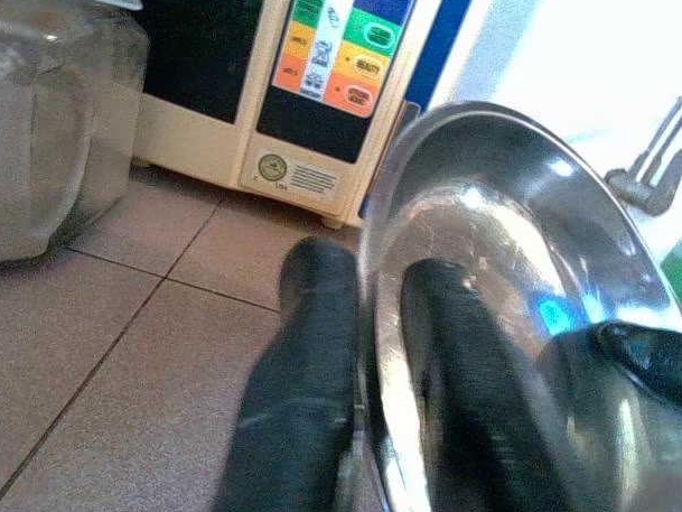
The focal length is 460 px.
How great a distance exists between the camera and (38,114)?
0.539 feet

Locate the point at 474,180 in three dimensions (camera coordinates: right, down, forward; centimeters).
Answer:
(5.5, -3.1, 18.4)

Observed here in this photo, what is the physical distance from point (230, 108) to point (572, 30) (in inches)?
13.68

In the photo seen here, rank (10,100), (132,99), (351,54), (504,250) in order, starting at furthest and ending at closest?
1. (351,54)
2. (132,99)
3. (504,250)
4. (10,100)

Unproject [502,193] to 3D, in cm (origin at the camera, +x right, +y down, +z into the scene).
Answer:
(7.0, -2.7, 19.5)

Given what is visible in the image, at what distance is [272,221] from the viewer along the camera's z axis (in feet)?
1.094

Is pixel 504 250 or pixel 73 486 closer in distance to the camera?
pixel 73 486

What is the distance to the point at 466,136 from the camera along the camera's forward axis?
16.2cm

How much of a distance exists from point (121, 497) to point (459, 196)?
157mm

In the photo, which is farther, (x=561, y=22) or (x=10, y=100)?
(x=561, y=22)

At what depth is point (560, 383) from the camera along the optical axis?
0.635 ft

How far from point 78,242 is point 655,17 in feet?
1.729

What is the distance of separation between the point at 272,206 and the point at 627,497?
280 mm

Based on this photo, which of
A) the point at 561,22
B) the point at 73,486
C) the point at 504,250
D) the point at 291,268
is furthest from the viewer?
the point at 561,22

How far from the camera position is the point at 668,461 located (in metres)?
0.172

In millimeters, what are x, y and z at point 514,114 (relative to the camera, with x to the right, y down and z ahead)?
(66, -53, 169)

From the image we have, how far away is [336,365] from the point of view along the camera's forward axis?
6.4cm

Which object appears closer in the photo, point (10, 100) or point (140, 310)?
point (10, 100)

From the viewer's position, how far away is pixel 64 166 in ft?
0.607

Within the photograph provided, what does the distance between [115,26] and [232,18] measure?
9.8cm

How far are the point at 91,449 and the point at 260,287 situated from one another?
0.127 m

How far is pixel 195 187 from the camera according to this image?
0.331m

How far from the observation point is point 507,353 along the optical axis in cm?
6.6
